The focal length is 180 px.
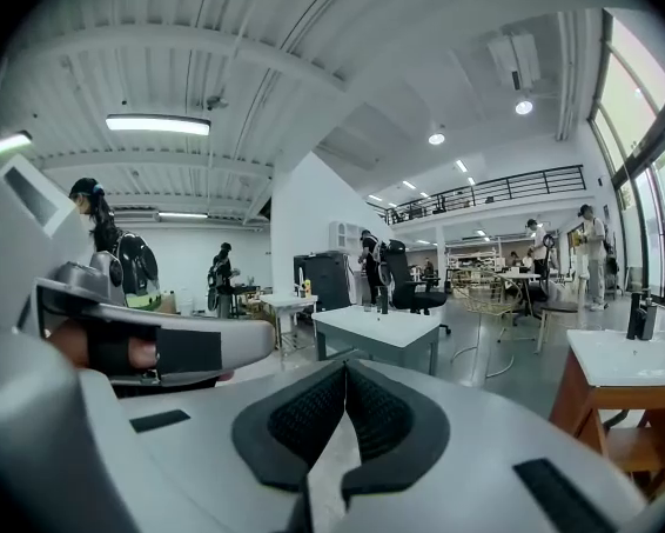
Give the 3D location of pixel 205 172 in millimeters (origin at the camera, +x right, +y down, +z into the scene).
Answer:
(-2303, -1684, 2645)

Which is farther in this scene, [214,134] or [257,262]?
[257,262]

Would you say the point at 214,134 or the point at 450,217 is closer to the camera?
the point at 214,134

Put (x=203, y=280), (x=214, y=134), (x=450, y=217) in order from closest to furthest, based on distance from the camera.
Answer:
1. (x=214, y=134)
2. (x=203, y=280)
3. (x=450, y=217)

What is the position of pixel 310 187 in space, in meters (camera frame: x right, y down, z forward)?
(-0.487, -1.712, 3.697)

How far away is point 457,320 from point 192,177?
5.098 metres

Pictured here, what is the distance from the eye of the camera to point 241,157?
2.410 meters

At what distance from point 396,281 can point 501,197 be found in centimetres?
600.3

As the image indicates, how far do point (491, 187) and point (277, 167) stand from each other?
653.1 centimetres

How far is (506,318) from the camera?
1.764m

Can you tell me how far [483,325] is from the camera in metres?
1.749

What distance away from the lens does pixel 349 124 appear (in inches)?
213.68

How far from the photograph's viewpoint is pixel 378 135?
5.923m

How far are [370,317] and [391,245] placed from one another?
1.192 metres

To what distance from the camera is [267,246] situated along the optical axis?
17.949 ft

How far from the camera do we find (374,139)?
615.5 cm

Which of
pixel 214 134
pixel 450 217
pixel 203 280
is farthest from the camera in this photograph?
pixel 450 217

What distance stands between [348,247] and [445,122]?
572.0cm

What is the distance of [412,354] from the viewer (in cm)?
67.3

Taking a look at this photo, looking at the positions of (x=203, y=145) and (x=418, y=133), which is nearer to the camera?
(x=203, y=145)

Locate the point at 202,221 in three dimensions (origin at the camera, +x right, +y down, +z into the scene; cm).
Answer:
(-369.4, -127.6, 443.0)

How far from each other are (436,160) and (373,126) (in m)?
2.720

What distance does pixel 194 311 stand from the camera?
13.920 ft
